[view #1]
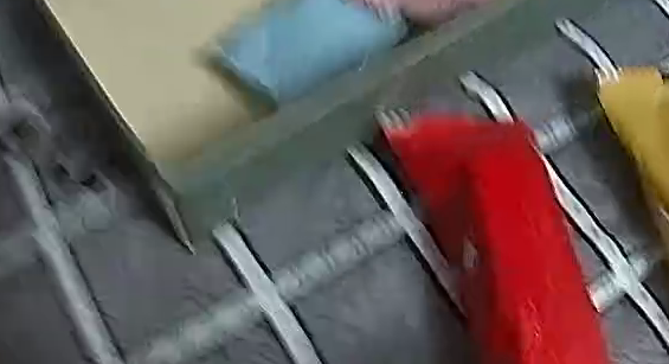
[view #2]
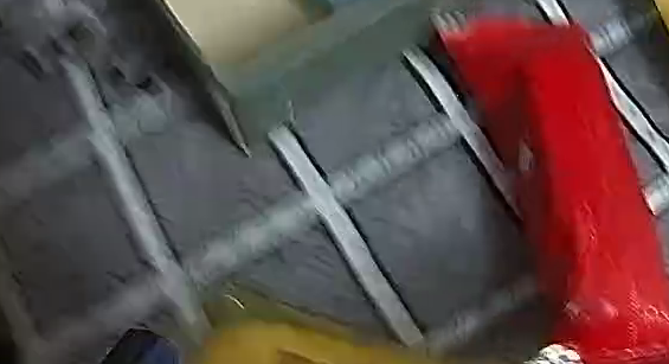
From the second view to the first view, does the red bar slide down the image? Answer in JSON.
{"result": "yes"}
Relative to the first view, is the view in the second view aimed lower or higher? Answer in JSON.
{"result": "lower"}
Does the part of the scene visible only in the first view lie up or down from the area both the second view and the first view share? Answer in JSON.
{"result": "up"}
